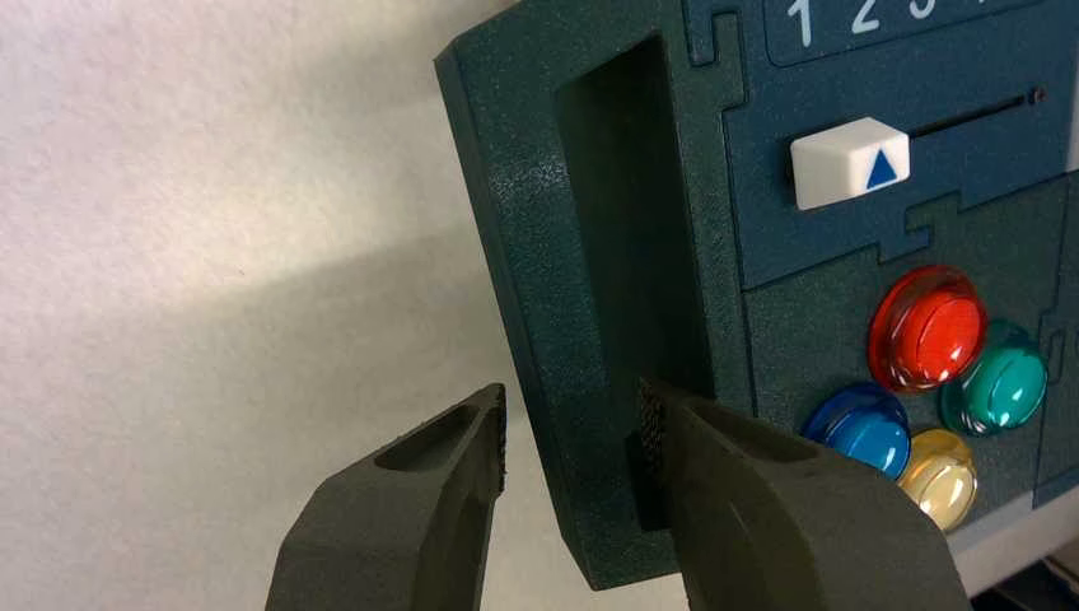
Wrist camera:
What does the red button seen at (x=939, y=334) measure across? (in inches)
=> 1.1
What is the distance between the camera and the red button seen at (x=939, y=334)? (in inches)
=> 5.0
